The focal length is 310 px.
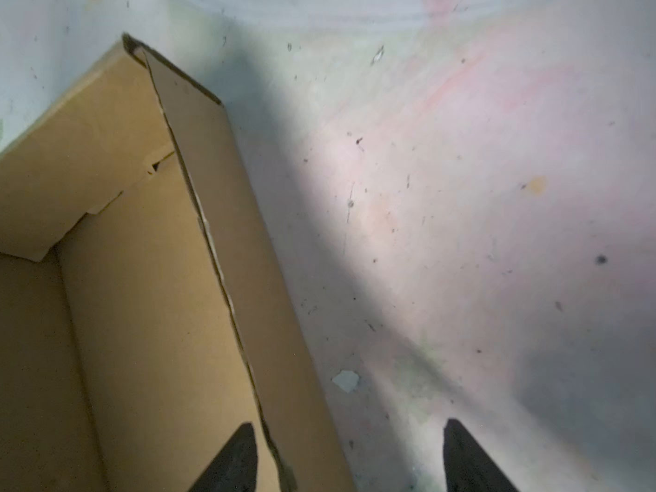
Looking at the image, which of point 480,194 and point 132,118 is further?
point 132,118

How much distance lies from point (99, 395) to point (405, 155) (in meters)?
0.222

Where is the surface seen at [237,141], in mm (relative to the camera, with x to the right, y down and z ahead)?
(-47, -51, 172)

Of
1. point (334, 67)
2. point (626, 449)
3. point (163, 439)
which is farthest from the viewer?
point (163, 439)

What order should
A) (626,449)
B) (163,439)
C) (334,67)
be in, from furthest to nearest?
(163,439) > (334,67) > (626,449)

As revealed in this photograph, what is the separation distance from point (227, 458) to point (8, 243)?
0.205 meters

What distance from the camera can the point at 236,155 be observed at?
0.543 feet

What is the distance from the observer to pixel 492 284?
0.387 ft

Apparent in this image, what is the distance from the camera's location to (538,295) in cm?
11.2

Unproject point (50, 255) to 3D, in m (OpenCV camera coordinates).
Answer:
(-0.184, 0.006, 0.221)

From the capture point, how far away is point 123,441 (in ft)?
0.617

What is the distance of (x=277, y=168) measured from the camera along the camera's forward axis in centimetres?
16.0

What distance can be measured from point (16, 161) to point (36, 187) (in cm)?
1.8

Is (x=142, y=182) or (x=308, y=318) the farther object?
(x=142, y=182)

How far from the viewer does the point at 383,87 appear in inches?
5.58

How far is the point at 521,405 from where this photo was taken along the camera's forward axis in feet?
0.363

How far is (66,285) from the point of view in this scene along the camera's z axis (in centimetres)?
21.8

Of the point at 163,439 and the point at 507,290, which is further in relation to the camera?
the point at 163,439

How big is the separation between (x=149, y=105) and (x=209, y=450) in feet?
0.534

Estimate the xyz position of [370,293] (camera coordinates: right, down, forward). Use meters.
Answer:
(0.019, 0.020, 0.137)

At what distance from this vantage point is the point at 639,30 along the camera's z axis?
4.19 inches

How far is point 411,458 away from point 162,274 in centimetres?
15.7

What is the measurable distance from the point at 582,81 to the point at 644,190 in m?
0.042
